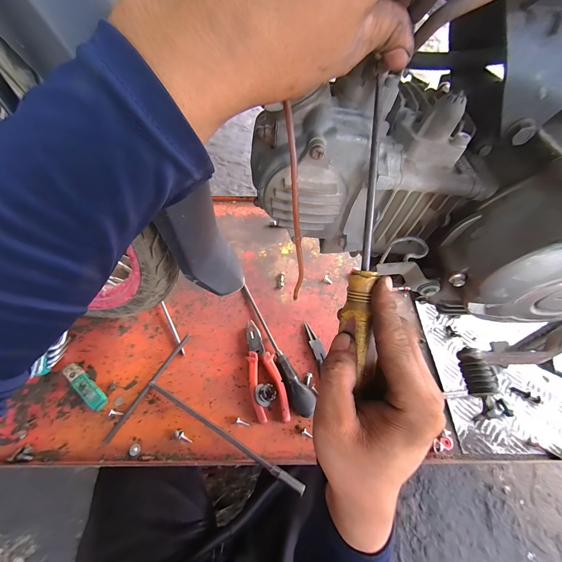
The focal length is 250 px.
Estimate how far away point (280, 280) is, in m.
0.55
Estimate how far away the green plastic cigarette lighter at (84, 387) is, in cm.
42.8
